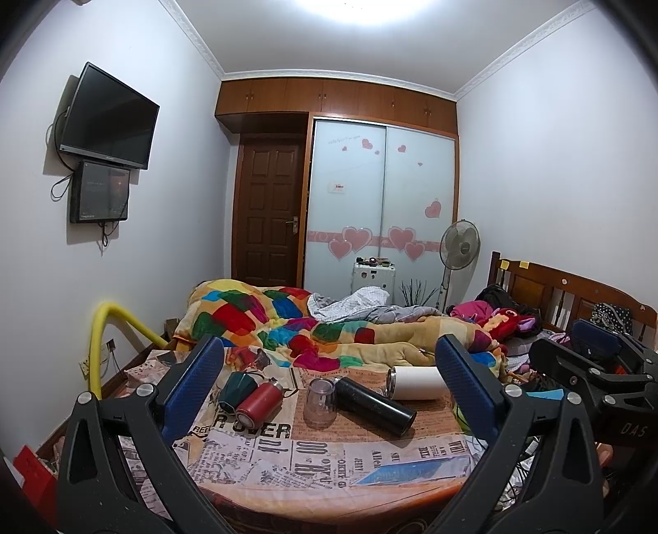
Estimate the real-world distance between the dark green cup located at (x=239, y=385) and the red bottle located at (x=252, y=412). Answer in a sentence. The direct distance between the dark green cup located at (x=239, y=385) and the red bottle located at (x=252, y=412) works out to 7.9 centimetres.
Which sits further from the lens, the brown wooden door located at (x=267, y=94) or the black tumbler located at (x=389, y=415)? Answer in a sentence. When the black tumbler located at (x=389, y=415) and the brown wooden door located at (x=267, y=94) are compared by camera distance, the farther is the brown wooden door.
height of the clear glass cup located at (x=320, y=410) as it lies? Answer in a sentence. The clear glass cup located at (x=320, y=410) rises 8.5 centimetres from the work surface.
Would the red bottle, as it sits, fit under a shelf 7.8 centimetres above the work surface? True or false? True
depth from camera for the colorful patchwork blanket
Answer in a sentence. The colorful patchwork blanket is at a depth of 115.0 centimetres.
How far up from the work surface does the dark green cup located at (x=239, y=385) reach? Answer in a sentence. The dark green cup located at (x=239, y=385) stands 7.2 centimetres high.
